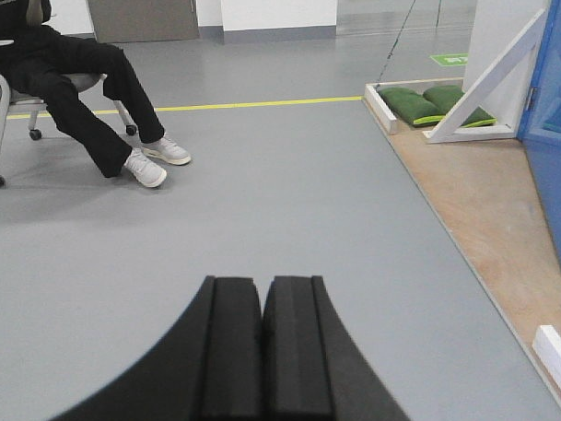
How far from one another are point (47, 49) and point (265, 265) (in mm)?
1279

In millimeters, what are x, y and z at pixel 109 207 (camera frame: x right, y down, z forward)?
(-687, -11, 1815)

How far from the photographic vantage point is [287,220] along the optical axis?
170.2 centimetres

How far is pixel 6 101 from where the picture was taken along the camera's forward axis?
1753 millimetres

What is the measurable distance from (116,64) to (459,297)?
150.5cm

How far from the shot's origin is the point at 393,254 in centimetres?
151.9

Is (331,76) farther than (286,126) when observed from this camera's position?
Yes

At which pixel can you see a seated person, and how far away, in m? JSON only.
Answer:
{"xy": [69, 78], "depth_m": 1.676}

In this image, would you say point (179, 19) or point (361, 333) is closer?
point (361, 333)

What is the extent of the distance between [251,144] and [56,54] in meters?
0.93

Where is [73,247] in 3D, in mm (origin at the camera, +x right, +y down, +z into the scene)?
(-732, 130, 1602)

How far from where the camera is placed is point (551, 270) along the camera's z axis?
1404mm

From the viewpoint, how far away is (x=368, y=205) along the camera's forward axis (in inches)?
69.36

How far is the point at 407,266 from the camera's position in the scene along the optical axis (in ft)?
4.81

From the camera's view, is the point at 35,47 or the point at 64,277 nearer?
the point at 64,277

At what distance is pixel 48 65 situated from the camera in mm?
1733

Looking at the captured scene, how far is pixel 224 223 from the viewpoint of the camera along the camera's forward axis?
1.70 metres

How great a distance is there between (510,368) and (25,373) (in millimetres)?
1209
